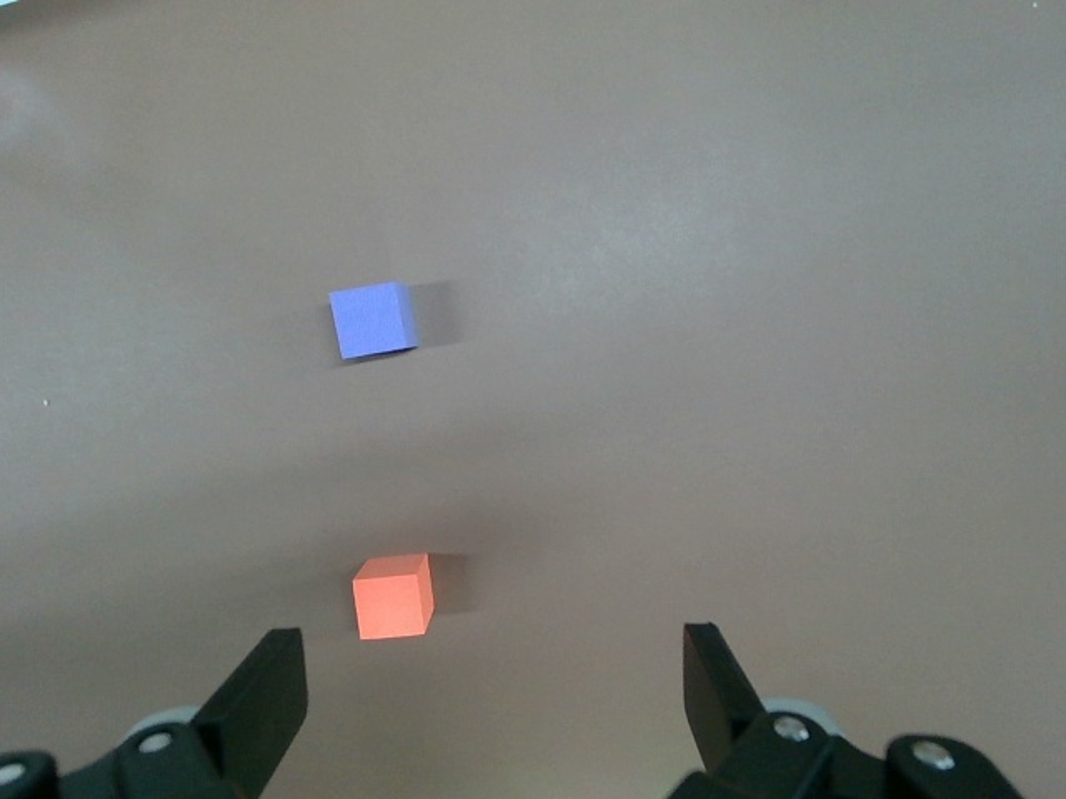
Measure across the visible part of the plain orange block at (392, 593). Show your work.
True span ≈ 7.5 cm
Endpoints: (389, 558), (397, 636)
Span in the image = sqrt((397 - 389)^2 + (636 - 558)^2) = 78 px
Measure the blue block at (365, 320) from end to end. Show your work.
True span ≈ 6.8 cm
Endpoints: (336, 326), (411, 313)
Span in the image = sqrt((411 - 336)^2 + (326 - 313)^2) = 76 px
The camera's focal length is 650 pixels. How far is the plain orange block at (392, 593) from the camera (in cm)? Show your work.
Distance from the camera = focal length * true span / span in the image = 650 * 7.5 / 78 = 62.5 cm
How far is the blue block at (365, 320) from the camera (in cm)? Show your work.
Distance from the camera = focal length * true span / span in the image = 650 * 6.8 / 76 = 58.2 cm
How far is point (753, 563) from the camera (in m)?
0.665
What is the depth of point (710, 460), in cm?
65.2
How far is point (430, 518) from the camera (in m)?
0.660
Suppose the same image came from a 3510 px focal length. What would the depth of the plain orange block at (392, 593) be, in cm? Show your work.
Distance from the camera = focal length * true span / span in the image = 3510 * 7.5 / 78 = 337.5 cm
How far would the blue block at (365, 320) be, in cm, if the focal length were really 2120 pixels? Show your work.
Distance from the camera = focal length * true span / span in the image = 2120 * 6.8 / 76 = 189.7 cm
